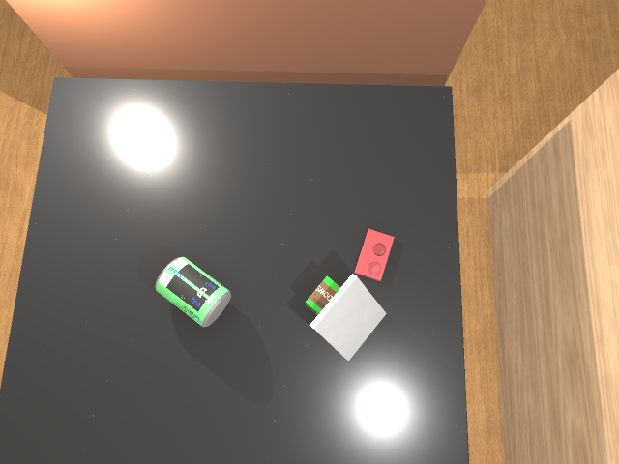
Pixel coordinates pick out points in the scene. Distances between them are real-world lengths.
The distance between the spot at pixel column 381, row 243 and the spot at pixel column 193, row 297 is 0.342 meters.
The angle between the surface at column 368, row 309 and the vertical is 38 degrees.
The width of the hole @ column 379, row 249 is 0.024 meters.
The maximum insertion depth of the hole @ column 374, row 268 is 0.004 meters.
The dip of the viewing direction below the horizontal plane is 76 degrees.
